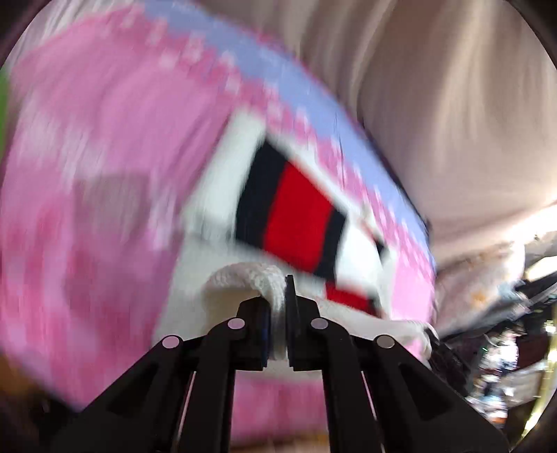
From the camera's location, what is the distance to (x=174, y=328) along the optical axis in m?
0.172

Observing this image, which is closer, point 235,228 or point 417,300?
point 235,228

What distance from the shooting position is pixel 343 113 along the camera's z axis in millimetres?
571

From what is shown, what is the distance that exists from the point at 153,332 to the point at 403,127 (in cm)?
69.9

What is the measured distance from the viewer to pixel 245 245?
0.826ft

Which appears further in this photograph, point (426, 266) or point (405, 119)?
point (426, 266)

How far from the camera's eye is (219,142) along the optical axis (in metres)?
0.269

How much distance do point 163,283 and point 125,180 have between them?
4.60 inches

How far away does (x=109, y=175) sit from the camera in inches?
6.72

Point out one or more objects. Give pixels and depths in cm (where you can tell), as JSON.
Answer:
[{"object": "pink patterned sheet", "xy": [87, 157]}, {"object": "small white knit garment", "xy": [223, 195], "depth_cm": 24.7}]

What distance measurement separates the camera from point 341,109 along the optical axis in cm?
57.1

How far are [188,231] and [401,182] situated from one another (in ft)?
2.372

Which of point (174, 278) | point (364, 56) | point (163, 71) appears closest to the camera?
point (174, 278)

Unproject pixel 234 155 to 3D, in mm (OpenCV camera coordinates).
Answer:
(-58, -95, 269)

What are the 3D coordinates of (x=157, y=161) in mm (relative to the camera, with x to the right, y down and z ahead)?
(-138, -75, 209)

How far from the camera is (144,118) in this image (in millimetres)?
204

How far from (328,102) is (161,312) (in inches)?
24.31

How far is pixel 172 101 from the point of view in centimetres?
23.2
